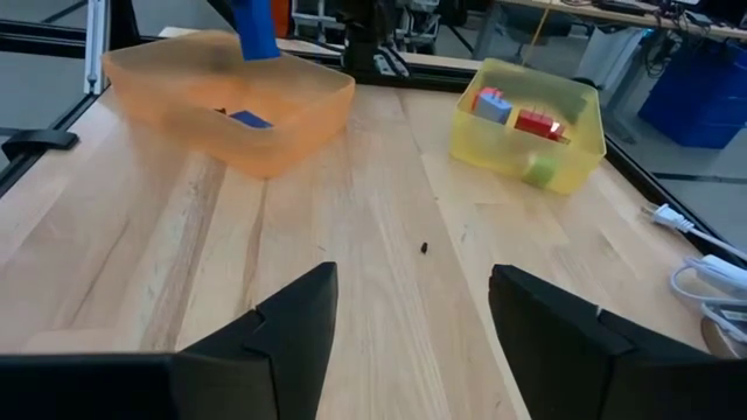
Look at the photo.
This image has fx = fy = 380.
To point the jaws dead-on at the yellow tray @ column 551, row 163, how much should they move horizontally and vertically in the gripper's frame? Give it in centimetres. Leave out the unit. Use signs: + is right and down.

[20.4, 5.1]

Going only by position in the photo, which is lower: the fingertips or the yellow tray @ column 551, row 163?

the fingertips

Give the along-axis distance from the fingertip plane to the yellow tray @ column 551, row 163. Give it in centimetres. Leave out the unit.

35.5

